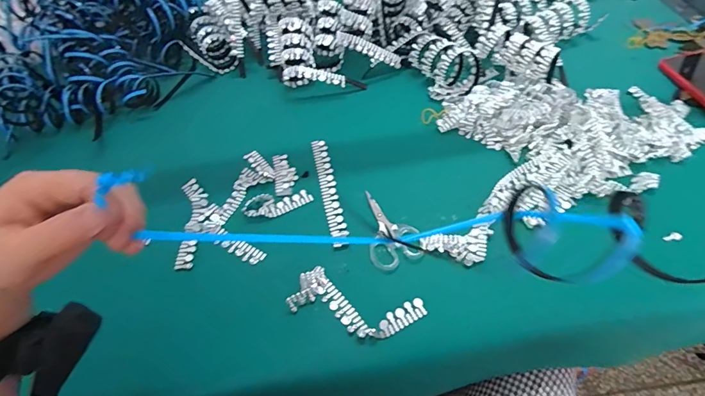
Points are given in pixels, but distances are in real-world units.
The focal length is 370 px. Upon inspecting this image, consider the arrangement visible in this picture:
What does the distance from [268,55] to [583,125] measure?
0.52 metres

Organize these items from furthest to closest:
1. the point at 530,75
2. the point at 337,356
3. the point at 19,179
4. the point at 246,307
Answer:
1. the point at 530,75
2. the point at 246,307
3. the point at 337,356
4. the point at 19,179

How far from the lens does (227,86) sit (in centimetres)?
69.9

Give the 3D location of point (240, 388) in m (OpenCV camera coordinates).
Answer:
(-0.119, 0.202, 0.396)

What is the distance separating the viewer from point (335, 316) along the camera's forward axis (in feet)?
1.36

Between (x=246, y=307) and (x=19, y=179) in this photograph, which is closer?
(x=19, y=179)

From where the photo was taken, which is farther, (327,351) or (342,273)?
(342,273)

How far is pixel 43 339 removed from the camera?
0.27m

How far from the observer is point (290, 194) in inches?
20.44

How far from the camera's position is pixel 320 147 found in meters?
0.57

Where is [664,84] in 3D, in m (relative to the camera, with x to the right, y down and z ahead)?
(0.499, -0.182, 0.597)

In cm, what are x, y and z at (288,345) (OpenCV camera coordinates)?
(-7.0, 16.1, 41.1)

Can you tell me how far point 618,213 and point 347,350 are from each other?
1.191ft

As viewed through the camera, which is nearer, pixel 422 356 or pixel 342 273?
pixel 422 356

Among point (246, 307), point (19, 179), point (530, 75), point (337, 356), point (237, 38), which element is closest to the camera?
point (19, 179)

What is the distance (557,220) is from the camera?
45.8cm

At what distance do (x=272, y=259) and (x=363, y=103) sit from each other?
0.31 meters

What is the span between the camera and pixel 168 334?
428 millimetres

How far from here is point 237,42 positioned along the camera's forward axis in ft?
2.18

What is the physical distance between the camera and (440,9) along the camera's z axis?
2.135ft

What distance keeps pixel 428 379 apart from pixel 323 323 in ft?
0.42

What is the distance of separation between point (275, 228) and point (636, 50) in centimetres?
67.8

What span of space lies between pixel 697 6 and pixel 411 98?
1.909 feet
